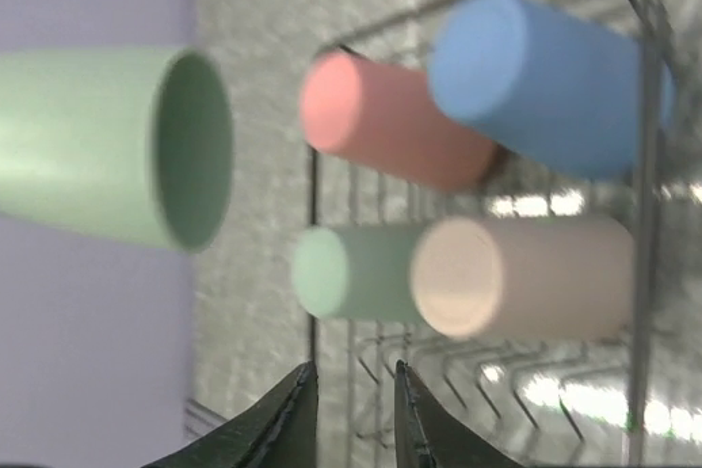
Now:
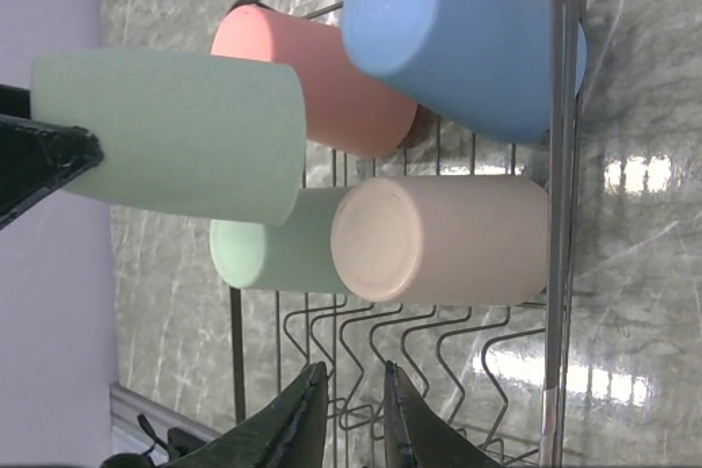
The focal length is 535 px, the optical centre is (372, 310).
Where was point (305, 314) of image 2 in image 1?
[377, 341]
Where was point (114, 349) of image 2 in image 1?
[191, 366]
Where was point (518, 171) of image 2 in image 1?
[597, 207]
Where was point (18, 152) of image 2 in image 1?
moved
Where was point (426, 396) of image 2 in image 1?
[496, 429]
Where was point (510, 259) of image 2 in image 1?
[590, 298]
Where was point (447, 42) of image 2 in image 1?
[532, 88]
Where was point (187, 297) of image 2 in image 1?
[262, 320]
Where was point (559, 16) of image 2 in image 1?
[645, 61]
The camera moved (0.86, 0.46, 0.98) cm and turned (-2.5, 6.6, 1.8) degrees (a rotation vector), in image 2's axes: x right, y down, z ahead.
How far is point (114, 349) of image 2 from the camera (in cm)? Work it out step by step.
Same point in image 1: (191, 366)
Lens distortion: small
With the camera's turn undone = (191, 366) rotated by (2.5, -6.6, -1.8) degrees = (122, 351)
Parallax in x = 122 - 114 = 8 px, too small to triangulate
Depth ~ 84.4 cm
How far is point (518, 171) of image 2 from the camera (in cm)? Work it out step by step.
Same point in image 1: (597, 207)
Lens distortion: small
With the camera's turn undone = (597, 207) rotated by (2.5, -6.6, -1.8) degrees = (526, 181)
Parallax in y = 181 - 171 = 10 px
Pixels from centre = 181 - 310 = -129 px
Depth = (focal length * move down - pixels from centre * move ahead) / parallax = (535 * 0.46 - (-129) * 0.98) / 10 = (246.1 - (-126.42)) / 10 = 372.52 / 10 = 37.3 cm
